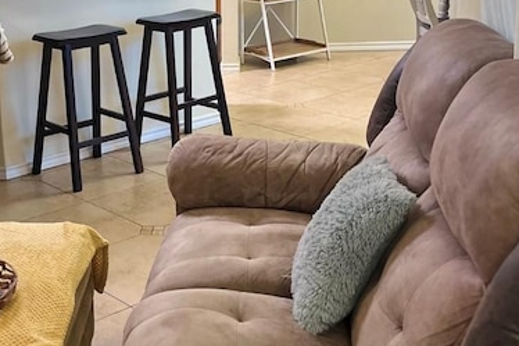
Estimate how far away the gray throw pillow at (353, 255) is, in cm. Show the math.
Endpoints: (391, 168), (296, 323)
Physical size ≈ 39.7 cm
Apparent size = √((391 − 296)² + (323 − 168)²) = 182 px
Focal length ≈ 840 px
Distance from the camera = focal length × physical size / apparent size = 840 × 39.7 / 182 = 183.2 cm
